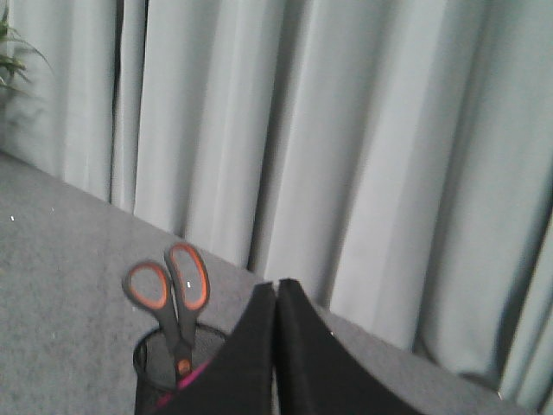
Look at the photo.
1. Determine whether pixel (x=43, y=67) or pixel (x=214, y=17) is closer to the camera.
Pixel (x=214, y=17)
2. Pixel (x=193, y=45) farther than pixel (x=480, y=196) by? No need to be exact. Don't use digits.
One hundred forty-two millimetres
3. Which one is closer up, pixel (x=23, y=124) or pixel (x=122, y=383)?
Pixel (x=122, y=383)
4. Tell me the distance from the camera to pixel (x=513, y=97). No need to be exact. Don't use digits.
Five hundred three millimetres
